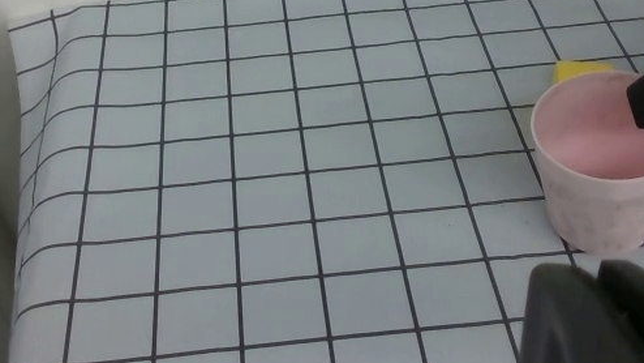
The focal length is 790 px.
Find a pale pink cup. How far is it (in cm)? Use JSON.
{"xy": [604, 166], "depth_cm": 50.7}
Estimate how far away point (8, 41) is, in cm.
76.5
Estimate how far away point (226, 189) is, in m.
0.56
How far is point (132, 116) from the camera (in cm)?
61.9
